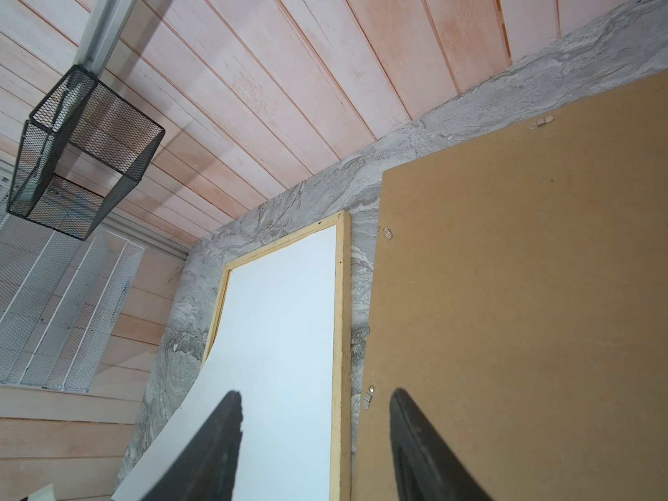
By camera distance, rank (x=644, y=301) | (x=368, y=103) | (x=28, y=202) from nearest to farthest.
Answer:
1. (x=644, y=301)
2. (x=368, y=103)
3. (x=28, y=202)

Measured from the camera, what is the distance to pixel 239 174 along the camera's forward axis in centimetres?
59.4

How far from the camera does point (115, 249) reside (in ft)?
2.141

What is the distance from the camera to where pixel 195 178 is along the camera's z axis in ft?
2.015

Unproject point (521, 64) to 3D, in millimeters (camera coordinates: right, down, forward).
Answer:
(240, -225, 376)

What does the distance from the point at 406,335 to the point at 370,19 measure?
0.366 m

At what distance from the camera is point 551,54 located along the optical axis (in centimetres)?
35.7

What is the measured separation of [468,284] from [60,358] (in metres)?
0.784

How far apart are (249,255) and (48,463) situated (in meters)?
0.615

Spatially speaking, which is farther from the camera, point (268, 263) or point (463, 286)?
point (268, 263)

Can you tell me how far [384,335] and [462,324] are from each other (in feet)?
0.291

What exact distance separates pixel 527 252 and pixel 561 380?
0.107 metres

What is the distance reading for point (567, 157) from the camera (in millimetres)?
299

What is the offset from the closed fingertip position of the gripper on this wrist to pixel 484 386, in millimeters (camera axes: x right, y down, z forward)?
(143, 66, 171)

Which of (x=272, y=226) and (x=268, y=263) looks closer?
(x=268, y=263)

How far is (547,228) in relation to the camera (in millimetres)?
285

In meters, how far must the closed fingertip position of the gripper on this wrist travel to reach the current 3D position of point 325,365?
0.298

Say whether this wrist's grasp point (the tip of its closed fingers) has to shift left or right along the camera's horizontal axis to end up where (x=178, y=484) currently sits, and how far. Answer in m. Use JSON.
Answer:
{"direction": "left", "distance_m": 0.025}

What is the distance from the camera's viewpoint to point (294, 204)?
578 millimetres

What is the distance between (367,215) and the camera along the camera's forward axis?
1.441ft

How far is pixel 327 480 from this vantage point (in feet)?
1.044

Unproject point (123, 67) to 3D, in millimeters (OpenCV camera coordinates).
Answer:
(-334, -273, 416)

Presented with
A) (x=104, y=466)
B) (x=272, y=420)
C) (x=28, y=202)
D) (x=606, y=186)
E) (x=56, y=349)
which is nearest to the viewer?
(x=606, y=186)

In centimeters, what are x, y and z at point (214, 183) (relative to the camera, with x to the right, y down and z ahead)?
(-27.5, -14.4, 62.0)

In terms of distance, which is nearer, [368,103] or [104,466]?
[368,103]

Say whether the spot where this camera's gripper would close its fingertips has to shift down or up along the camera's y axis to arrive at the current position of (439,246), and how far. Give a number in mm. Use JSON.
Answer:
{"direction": "up", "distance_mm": 53}

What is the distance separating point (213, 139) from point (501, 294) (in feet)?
1.705
